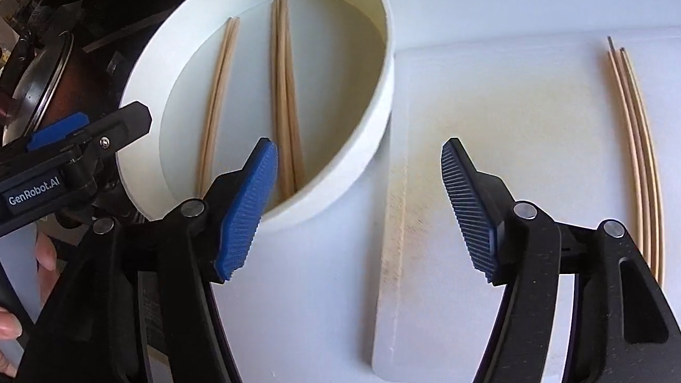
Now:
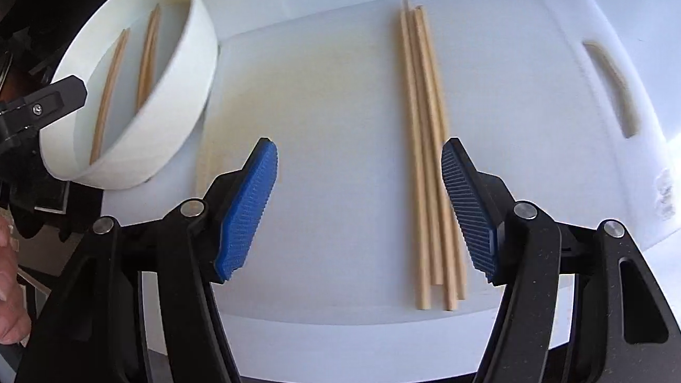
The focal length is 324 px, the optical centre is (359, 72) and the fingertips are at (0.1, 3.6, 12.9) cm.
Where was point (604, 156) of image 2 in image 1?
out of view
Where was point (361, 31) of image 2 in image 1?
[572, 67]
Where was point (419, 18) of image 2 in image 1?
[627, 62]
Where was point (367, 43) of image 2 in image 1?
[581, 83]
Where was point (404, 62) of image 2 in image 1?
[623, 111]
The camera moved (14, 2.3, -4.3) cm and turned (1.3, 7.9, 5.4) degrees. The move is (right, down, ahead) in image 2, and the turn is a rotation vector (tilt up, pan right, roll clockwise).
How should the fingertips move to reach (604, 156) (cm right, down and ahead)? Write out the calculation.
Same point in image 1: out of view, so can't triangulate
Depth ≈ 17.8 cm
Right of the camera ≈ 17.7 cm
Down from the camera ≈ 6.1 cm
From the fingertips = (right, down, depth) − fingertips = (17.7, 6.1, 17.8) − (0.1, 3.6, 12.9) = (17.6, 2.5, 4.9) cm
Between the fingers? no
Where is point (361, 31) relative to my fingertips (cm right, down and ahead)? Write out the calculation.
Same point in image 1: (572, 67)
Lens distortion: too large to triangulate
Depth ≈ 29.1 cm
Right of the camera = (x − centre x) × depth / focal length = (361 − 359) × 29.1 / 324 = 0.2 cm
Down from the camera = (y − centre y) × depth / focal length = (31 − 72) × 29.1 / 324 = -3.7 cm
From the fingertips = (right, down, depth) − fingertips = (0.2, -3.7, 29.1) − (0.1, 3.6, 12.9) = (0.1, -7.3, 16.2) cm
Between the fingers? no
